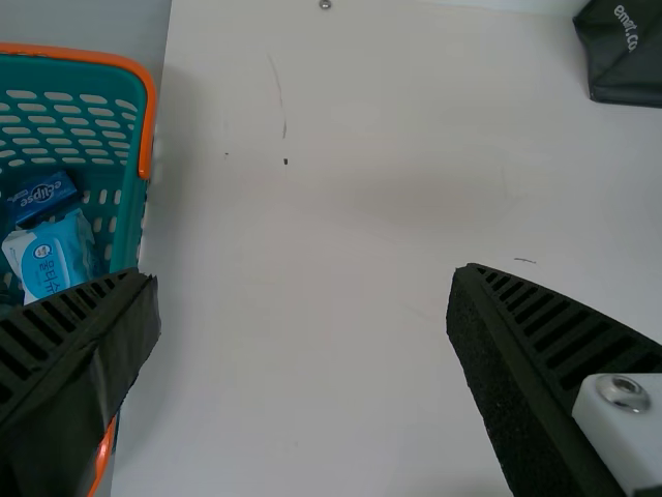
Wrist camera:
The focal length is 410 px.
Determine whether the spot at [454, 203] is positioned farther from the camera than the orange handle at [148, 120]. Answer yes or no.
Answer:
yes
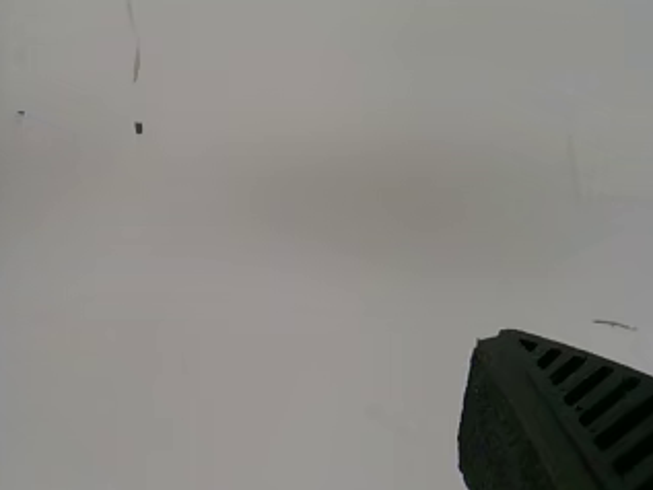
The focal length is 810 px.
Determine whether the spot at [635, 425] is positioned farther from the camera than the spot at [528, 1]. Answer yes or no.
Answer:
no
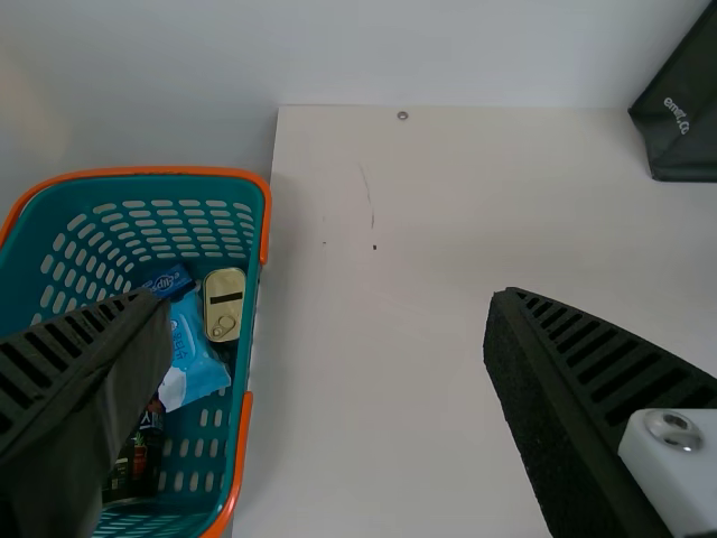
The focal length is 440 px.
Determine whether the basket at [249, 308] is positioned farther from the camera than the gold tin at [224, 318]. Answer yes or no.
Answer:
no
